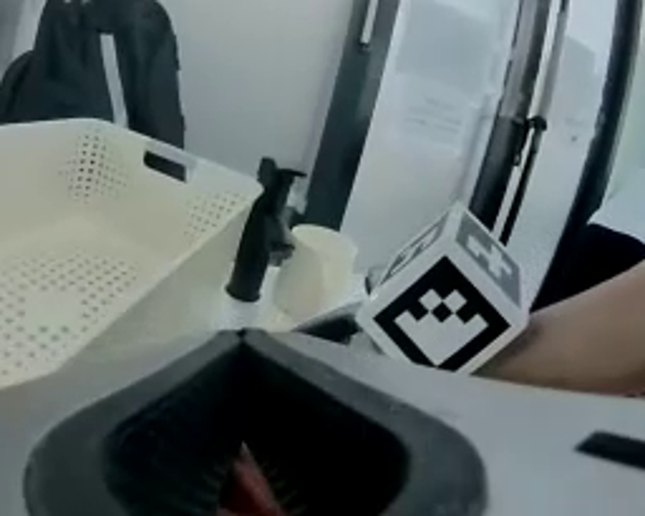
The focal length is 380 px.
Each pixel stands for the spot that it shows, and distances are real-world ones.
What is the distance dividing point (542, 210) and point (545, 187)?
12.2cm

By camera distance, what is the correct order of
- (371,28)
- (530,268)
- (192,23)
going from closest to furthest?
1. (192,23)
2. (371,28)
3. (530,268)

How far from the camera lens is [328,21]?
109.6 cm

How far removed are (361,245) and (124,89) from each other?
3.713ft

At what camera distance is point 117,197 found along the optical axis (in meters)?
0.428

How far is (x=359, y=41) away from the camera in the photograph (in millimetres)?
1089

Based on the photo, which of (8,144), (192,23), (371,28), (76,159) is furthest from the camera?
(371,28)

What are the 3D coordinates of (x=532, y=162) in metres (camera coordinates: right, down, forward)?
(0.947, -0.376, 1.622)

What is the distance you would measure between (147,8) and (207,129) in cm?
60.4

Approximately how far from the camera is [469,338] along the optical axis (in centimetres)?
20.5

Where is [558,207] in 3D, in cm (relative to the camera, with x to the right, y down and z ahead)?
(124.8, -20.6, 194.3)

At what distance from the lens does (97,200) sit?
1.410 feet

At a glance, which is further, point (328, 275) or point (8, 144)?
point (328, 275)

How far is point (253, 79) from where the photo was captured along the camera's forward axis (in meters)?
1.100

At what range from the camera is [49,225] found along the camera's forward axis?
0.387 meters

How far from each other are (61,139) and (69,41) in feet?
0.585

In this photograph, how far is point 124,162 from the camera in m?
0.414

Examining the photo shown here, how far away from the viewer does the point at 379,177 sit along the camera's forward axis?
1.422 meters

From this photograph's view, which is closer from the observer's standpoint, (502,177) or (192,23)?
(192,23)

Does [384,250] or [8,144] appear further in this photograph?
[384,250]

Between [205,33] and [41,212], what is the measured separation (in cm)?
88.3

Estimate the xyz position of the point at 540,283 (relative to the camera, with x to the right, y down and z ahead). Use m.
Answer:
(1.227, 0.185, 2.154)

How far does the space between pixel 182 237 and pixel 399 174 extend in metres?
1.154
